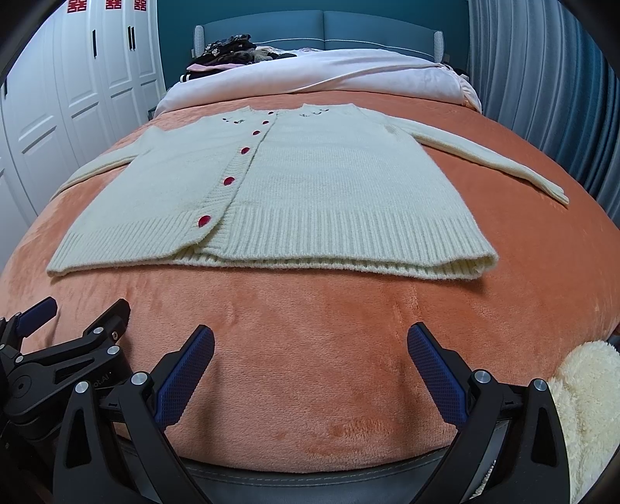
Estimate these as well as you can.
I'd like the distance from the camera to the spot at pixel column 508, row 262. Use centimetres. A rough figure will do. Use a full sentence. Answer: The spot at pixel column 508, row 262 lies at roughly 17 cm from the camera.
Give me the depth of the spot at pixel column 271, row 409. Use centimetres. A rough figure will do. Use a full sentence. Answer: Measured from the camera, the spot at pixel column 271, row 409 is 10 cm away.
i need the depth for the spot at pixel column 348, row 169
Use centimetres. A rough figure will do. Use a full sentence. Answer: Measured from the camera, the spot at pixel column 348, row 169 is 25 cm away.
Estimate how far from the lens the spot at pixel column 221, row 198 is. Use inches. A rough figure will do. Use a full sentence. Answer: The camera is separated from the spot at pixel column 221, row 198 by 8 in.
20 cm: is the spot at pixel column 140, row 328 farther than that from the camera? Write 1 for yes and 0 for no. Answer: 0
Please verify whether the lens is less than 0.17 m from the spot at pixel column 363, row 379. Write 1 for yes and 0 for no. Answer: 1
